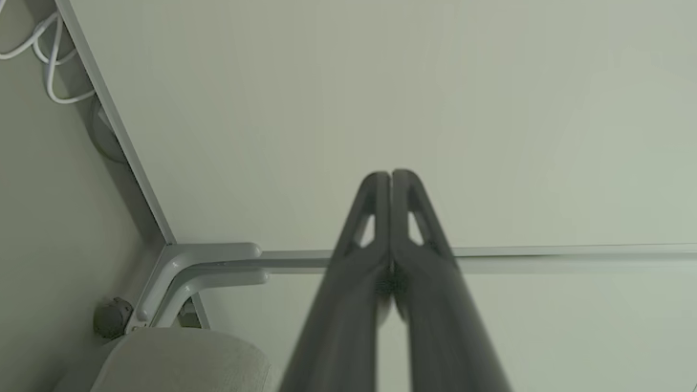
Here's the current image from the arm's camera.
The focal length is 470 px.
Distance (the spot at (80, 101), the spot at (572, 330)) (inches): 41.1
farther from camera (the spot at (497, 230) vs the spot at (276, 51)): spot at (497, 230)
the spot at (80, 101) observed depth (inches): 31.0
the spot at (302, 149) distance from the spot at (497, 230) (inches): 15.0
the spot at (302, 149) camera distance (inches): 30.1
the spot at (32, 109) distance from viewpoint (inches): 27.5
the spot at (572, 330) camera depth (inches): 38.9
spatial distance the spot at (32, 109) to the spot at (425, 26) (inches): 22.5
